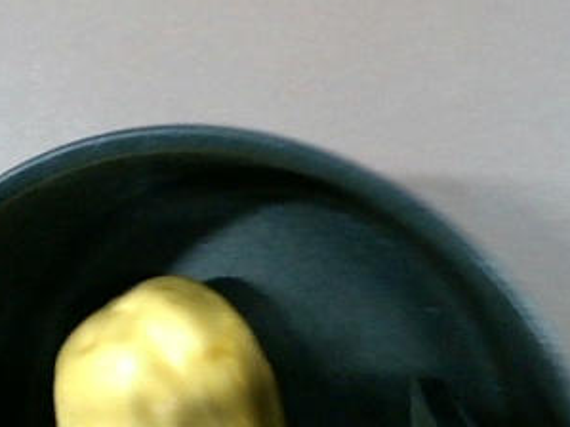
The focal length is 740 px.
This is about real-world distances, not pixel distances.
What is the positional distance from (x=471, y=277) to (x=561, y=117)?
0.228 ft

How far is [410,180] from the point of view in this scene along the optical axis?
0.230 metres

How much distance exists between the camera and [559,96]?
8.80 inches

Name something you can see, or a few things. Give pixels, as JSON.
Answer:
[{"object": "pot", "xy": [183, 162]}]

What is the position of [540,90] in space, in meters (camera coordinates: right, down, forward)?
(0.077, -0.037, 0.224)

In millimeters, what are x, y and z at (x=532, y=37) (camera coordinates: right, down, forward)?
(76, -54, 224)

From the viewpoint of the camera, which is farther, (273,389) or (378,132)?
(378,132)

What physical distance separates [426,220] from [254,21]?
0.104 m

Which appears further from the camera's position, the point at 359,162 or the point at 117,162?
the point at 359,162

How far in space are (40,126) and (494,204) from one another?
0.497 feet

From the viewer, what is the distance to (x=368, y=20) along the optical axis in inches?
9.13

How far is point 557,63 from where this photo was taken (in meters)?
0.223

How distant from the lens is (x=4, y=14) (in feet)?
0.825

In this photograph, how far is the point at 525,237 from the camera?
0.225 m

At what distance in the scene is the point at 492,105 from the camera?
22.6cm

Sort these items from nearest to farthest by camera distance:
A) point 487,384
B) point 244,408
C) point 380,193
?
point 380,193
point 244,408
point 487,384

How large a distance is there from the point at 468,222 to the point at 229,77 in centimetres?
8.8

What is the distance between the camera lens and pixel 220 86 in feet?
0.786
